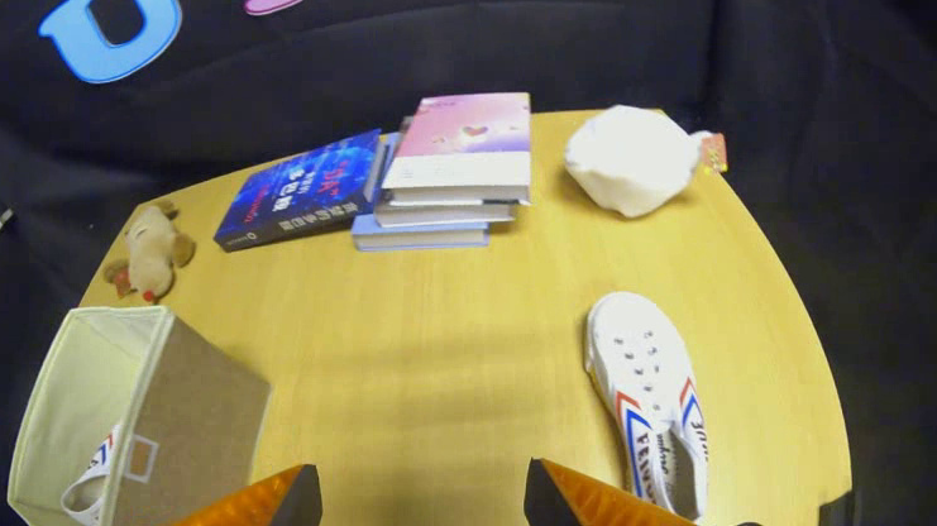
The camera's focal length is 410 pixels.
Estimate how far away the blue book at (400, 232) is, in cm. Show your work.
True size ≈ 16.0 cm
Edge pixels: (353, 232), (487, 232)
Apparent size = 487 − 353 = 134 px
Depth = focal length × true size ÷ apparent size = 410 × 16.0 ÷ 134 = 49.0 cm
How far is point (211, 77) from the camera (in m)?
0.598
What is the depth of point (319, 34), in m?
0.553
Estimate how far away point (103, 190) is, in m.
0.808
